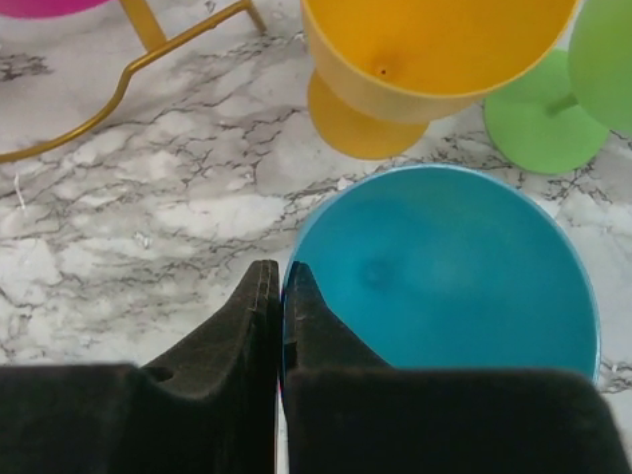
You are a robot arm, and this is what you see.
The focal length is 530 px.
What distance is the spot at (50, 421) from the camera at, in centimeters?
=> 3.1cm.
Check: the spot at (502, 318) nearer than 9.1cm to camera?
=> No.
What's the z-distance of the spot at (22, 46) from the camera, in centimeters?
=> 30.7cm.
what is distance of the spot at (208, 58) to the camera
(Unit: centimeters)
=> 30.8cm.
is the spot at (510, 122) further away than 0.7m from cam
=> No.
